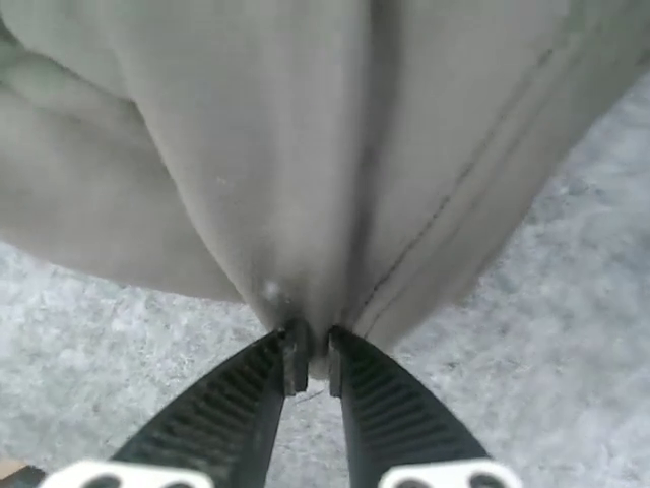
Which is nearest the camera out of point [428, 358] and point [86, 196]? Point [86, 196].
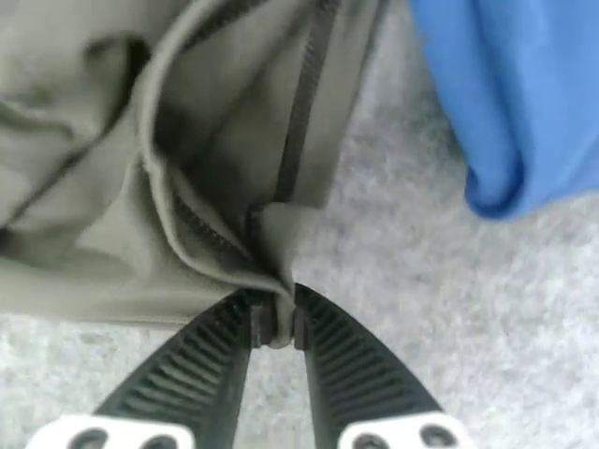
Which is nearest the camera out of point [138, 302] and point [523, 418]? Point [138, 302].
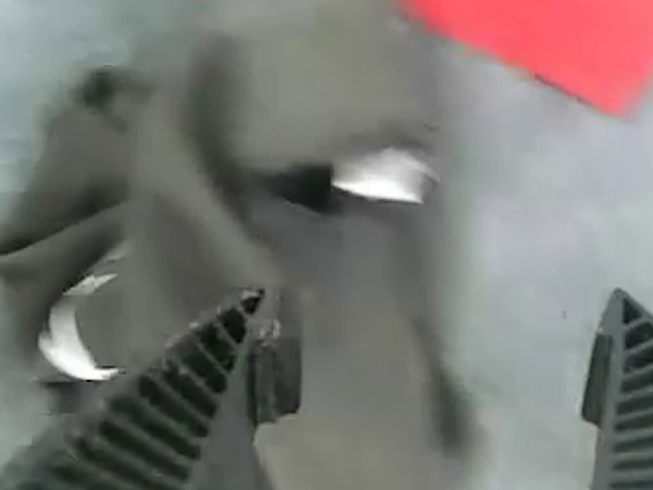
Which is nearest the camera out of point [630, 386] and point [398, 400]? Point [630, 386].
